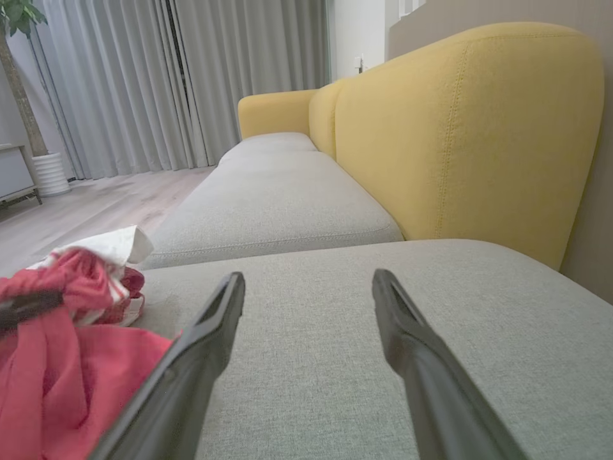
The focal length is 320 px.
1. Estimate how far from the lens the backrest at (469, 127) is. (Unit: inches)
I'd say 21.1in.
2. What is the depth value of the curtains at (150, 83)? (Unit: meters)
The curtains at (150, 83) sits about 3.353m away.
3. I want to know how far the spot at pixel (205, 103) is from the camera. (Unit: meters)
That's 3.476m.
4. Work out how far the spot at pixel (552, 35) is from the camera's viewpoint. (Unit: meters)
The depth is 0.511m.
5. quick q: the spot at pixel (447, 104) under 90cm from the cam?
Yes
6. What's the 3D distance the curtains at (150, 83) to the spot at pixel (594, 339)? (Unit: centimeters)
I get 396.5cm.
